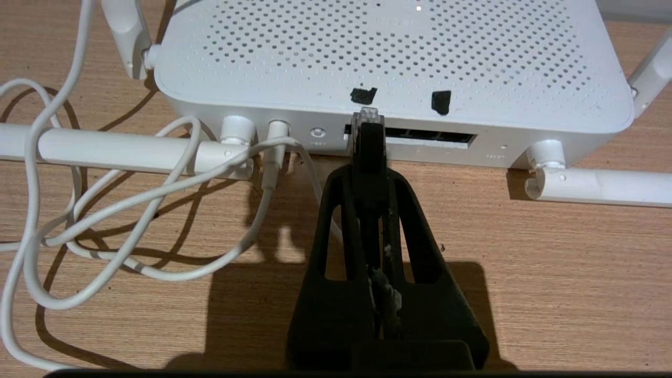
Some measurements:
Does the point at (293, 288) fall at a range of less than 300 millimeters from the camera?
Yes.
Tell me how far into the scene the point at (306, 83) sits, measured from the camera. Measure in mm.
134 millimeters.
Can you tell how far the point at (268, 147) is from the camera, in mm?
130 millimeters.
